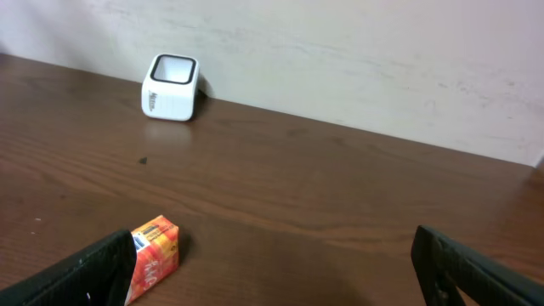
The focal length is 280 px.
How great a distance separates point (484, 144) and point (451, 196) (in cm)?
24.8

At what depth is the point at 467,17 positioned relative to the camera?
1.570 feet

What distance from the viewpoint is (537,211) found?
0.438 m

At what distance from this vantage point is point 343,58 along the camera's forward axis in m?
0.531

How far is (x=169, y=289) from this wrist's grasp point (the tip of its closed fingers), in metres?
0.188

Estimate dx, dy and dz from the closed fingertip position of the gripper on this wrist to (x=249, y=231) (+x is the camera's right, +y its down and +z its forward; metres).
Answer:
(-0.022, 0.054, 0.212)

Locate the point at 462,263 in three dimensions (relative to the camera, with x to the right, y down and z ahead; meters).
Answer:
(0.051, 0.030, 0.073)

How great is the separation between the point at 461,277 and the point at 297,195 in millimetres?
301

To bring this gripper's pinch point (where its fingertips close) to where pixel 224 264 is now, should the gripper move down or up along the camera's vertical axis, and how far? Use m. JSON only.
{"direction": "down", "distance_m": 0.075}

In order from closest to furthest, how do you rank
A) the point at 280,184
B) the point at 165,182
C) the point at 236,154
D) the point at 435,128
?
the point at 165,182 → the point at 280,184 → the point at 236,154 → the point at 435,128

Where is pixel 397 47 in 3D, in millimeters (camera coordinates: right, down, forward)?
(239, -196, 512)

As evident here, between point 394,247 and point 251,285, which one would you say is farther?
point 394,247

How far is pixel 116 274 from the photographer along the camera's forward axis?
0.083 meters

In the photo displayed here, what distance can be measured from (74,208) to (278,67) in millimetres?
416

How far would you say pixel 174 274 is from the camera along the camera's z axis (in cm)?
25.1

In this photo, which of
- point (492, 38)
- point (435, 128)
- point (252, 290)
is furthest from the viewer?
point (435, 128)

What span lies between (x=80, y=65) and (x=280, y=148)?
0.504 meters

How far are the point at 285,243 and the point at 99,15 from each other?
57.7 centimetres

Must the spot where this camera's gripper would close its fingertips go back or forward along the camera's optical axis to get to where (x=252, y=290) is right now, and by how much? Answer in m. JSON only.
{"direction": "forward", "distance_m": 0.155}

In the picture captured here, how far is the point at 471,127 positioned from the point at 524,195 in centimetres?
16.3

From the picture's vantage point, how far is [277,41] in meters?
0.530

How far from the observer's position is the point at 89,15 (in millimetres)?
554

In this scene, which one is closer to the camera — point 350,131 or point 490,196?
point 490,196

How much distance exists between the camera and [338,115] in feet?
1.933

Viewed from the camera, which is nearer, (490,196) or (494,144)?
(490,196)

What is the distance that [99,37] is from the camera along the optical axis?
1.886 feet

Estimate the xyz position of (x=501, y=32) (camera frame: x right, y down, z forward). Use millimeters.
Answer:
(413, -212, 485)
